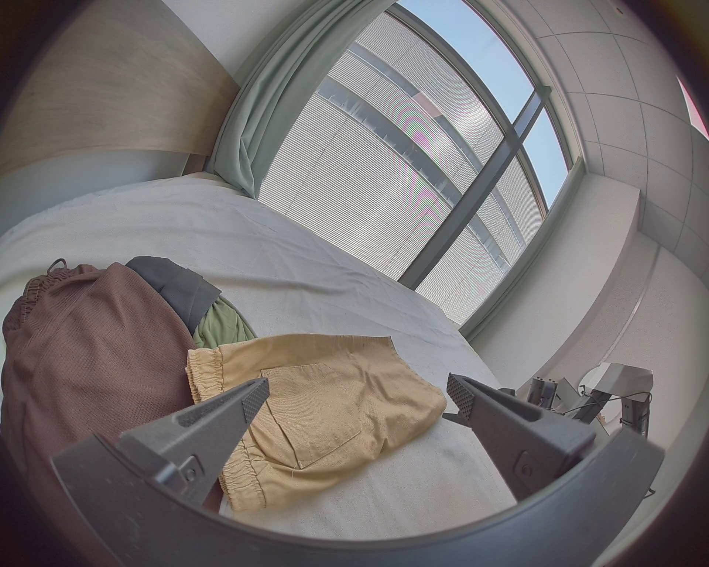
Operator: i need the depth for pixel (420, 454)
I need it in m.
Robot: Looks like 0.267 m.
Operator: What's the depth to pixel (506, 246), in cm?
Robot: Depth: 156.4 cm.
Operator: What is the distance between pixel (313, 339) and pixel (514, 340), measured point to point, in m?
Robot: Best guess: 2.156 m.
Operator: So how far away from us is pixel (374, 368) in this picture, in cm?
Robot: It's about 38.2 cm away.
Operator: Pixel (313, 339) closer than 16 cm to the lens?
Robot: No
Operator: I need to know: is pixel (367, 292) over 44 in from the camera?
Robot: No
